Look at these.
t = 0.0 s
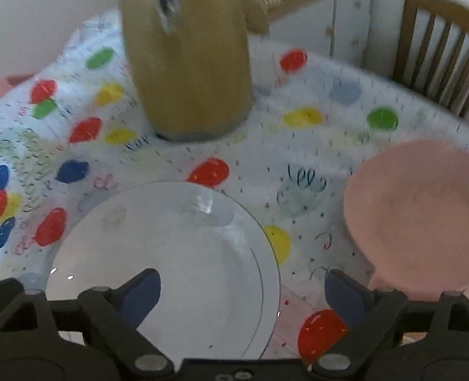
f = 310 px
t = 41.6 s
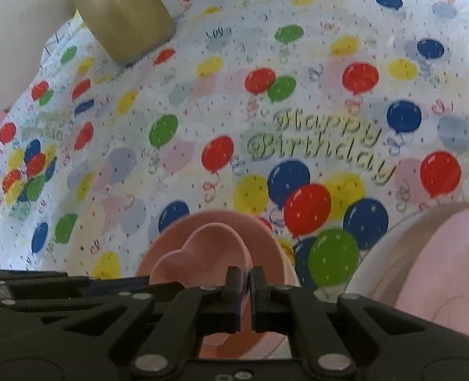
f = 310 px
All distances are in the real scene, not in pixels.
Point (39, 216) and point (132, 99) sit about 0.246 meters from each other.
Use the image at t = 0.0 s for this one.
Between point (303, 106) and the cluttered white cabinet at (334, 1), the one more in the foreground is point (303, 106).
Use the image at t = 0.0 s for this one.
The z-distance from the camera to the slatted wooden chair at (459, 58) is 0.738 meters.
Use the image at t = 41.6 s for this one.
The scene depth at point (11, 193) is 0.469 meters.
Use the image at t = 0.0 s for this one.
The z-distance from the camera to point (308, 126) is 0.357 meters.
